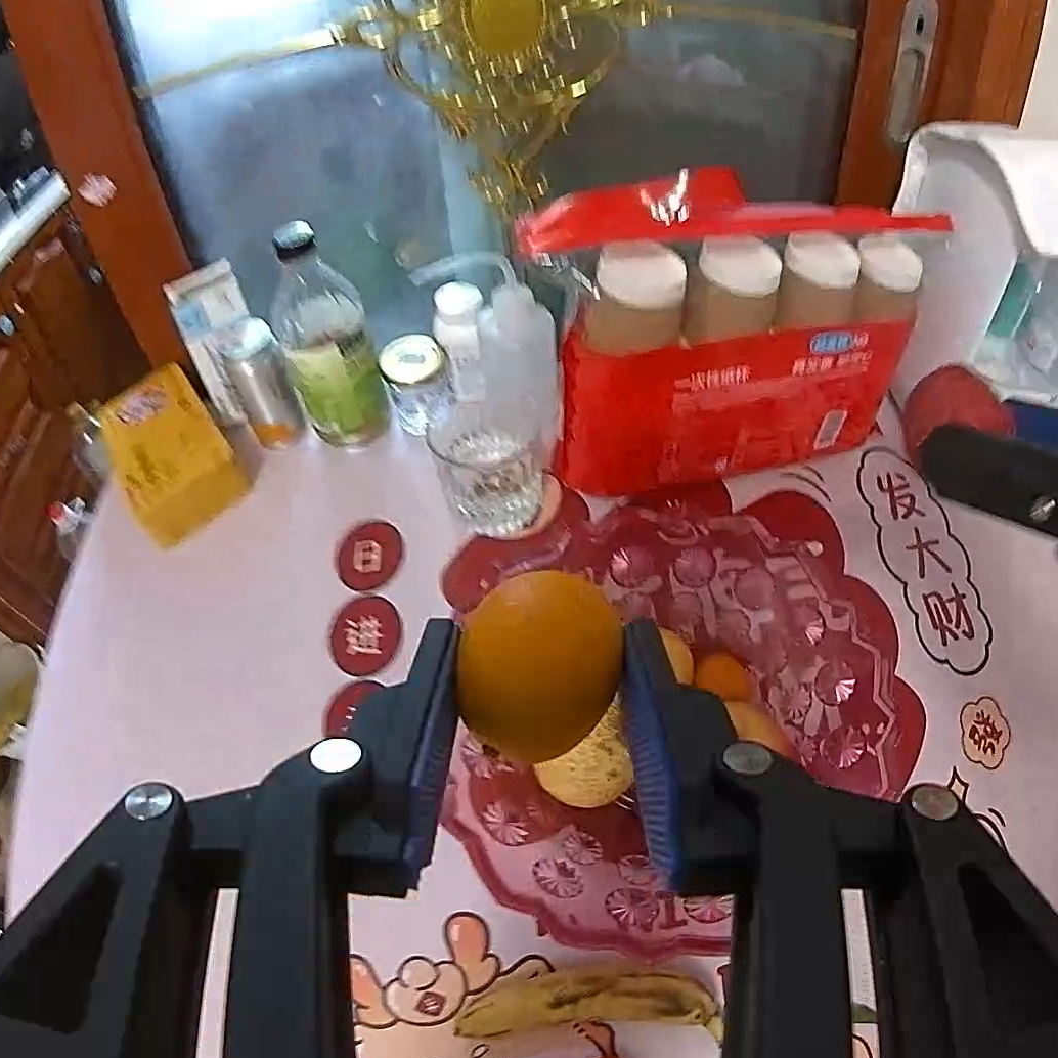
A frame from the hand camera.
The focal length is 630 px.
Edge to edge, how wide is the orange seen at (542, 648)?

1.2 in

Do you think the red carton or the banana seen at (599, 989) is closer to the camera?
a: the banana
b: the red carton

a

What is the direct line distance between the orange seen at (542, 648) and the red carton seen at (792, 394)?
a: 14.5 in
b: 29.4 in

a

